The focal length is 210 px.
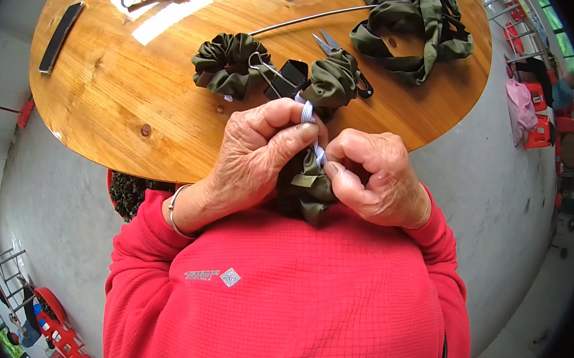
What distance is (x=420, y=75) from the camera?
8.58 inches

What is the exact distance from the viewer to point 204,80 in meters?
0.185

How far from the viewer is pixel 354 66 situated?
0.539ft

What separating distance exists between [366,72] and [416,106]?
0.286 ft

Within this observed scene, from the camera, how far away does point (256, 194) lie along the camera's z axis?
6.15 inches

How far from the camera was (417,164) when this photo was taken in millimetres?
1009

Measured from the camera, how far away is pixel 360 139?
145 millimetres

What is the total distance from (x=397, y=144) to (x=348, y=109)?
0.111 metres

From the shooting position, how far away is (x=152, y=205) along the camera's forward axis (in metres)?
0.199

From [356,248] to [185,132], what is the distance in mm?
221

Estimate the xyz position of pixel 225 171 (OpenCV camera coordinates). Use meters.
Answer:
(-0.046, -0.006, 0.152)

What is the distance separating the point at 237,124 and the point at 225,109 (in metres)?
0.089

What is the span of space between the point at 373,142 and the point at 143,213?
241mm

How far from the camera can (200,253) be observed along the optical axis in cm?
17.7

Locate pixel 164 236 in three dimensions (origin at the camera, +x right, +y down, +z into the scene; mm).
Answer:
(-129, 63, 190)

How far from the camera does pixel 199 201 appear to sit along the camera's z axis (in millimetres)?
173

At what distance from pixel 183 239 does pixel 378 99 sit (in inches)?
11.10

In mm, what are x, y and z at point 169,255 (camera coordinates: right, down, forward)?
(-130, 88, 199)
